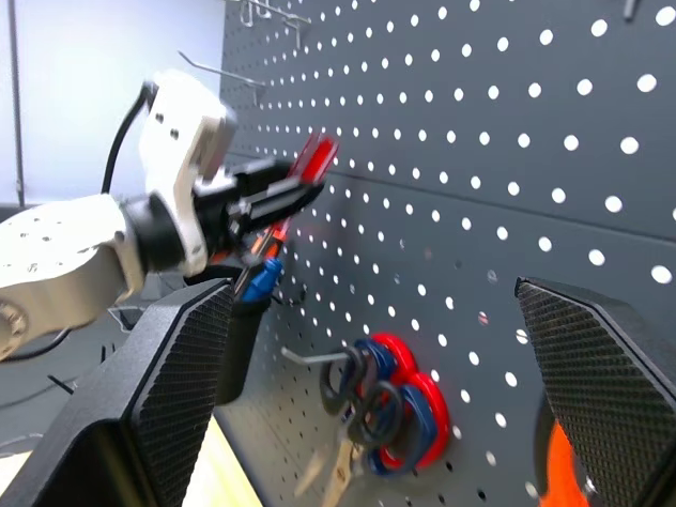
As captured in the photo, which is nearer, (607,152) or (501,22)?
(607,152)

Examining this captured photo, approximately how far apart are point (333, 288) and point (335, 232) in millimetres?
46

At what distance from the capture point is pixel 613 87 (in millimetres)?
165

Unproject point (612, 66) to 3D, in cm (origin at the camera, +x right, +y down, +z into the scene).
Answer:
(10.7, -7.3, 16.5)

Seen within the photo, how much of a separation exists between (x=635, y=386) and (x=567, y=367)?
20 millimetres

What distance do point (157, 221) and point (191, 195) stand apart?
26 mm

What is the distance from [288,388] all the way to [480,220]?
0.292 metres

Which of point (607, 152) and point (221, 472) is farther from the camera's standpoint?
point (221, 472)

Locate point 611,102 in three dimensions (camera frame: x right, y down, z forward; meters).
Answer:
(0.108, -0.060, 0.166)

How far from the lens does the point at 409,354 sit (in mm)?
265

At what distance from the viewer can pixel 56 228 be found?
0.739ft

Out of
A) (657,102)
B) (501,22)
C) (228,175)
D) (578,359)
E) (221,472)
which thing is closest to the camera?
(578,359)

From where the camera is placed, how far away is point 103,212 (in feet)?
0.772

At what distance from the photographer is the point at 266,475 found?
49.4cm

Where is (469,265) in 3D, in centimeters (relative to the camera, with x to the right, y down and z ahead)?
(7.0, 0.7, 22.8)

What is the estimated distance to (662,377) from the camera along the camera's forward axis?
0.064 m

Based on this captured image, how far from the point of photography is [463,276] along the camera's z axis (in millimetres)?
232

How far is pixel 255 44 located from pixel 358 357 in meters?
0.369

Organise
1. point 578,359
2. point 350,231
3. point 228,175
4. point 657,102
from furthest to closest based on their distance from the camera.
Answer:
point 350,231 → point 228,175 → point 657,102 → point 578,359

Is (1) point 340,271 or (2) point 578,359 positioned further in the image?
(1) point 340,271

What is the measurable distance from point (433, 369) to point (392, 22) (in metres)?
0.220

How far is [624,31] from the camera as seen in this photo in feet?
0.527

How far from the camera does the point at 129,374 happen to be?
64 millimetres
